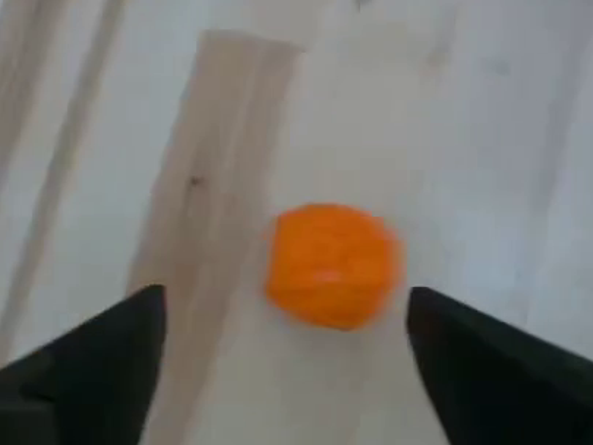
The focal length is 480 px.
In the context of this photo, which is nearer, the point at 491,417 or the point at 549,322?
the point at 491,417

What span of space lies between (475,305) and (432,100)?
0.07 metres

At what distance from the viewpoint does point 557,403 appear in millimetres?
66

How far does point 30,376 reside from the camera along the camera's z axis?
60mm

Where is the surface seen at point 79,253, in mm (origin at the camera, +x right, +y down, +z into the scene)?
(-80, 12, 168)

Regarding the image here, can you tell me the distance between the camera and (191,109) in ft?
0.57

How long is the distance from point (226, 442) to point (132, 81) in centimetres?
13.6

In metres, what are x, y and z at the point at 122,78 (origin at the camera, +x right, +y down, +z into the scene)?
(-0.067, -0.055, 0.176)

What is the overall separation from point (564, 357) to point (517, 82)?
12.5 centimetres

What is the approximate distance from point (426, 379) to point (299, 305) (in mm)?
49

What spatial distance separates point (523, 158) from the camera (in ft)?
0.56

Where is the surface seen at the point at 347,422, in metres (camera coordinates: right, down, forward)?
(0.017, 0.066, 0.160)

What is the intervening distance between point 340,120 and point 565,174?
77 mm

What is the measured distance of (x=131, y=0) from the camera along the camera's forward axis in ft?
0.59

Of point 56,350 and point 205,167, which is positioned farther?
point 205,167

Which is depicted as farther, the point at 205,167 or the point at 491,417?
the point at 205,167

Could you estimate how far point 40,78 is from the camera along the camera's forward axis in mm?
177

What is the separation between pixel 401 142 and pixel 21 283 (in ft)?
0.49

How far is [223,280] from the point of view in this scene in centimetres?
16.6

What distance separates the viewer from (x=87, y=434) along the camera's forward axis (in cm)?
6.4

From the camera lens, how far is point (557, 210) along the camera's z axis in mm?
168
